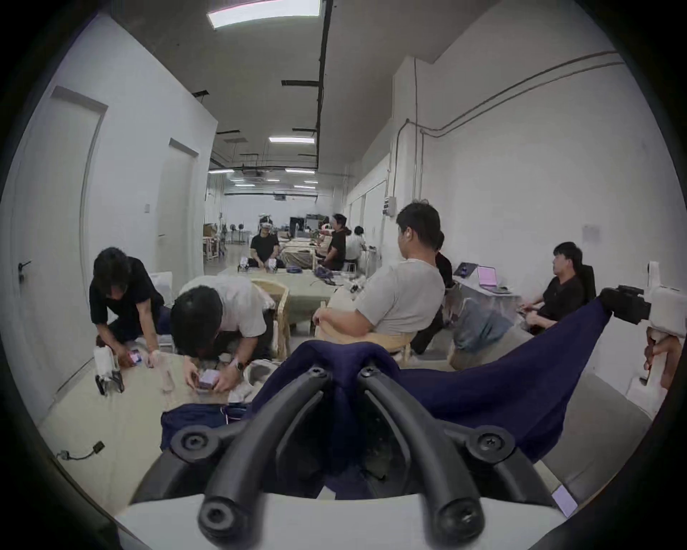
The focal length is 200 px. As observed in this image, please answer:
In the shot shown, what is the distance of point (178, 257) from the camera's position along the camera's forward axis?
8.180 feet

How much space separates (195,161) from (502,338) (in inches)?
164.96

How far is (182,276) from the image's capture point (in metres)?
2.653

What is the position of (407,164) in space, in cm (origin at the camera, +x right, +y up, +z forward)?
(117.1, 204.0, 327.9)

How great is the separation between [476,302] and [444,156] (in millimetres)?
3298

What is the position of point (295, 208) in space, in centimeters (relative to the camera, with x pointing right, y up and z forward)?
(-167.0, 229.0, 661.6)

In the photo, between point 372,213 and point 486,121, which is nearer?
point 486,121

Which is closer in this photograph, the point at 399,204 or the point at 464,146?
the point at 464,146

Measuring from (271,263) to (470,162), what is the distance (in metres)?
3.345

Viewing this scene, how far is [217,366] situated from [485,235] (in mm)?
2983

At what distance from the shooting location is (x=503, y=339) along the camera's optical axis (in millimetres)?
655

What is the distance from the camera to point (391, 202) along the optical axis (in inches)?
148.66

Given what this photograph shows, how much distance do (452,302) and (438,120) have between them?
3477 millimetres

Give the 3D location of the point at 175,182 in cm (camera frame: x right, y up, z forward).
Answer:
(-247.7, 137.2, 212.0)

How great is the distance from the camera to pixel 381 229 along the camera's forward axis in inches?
178.17

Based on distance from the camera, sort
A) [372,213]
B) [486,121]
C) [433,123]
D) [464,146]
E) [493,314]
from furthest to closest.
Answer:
[372,213] > [433,123] > [464,146] > [486,121] > [493,314]

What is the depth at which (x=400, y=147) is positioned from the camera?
11.453 ft

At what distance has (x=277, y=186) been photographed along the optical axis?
256.50 inches

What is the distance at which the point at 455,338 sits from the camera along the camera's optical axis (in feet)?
2.854

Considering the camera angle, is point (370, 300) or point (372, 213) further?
point (372, 213)

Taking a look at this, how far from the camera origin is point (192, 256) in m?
2.909

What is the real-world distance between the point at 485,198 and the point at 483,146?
79.8 cm

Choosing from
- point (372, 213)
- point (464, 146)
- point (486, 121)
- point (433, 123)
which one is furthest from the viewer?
point (372, 213)
